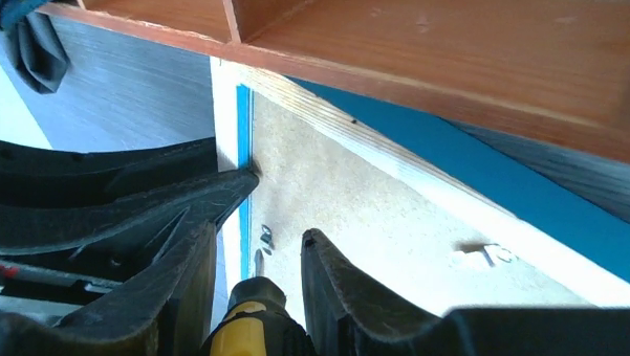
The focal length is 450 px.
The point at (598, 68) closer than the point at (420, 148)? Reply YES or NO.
YES
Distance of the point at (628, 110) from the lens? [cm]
Roughly 7.2 cm
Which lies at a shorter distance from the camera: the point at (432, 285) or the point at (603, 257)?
The point at (603, 257)
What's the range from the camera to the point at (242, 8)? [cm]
Roughly 11.0 cm
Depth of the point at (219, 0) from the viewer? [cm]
Roughly 14.2 cm
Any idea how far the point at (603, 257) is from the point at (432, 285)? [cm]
Roughly 7.9 cm
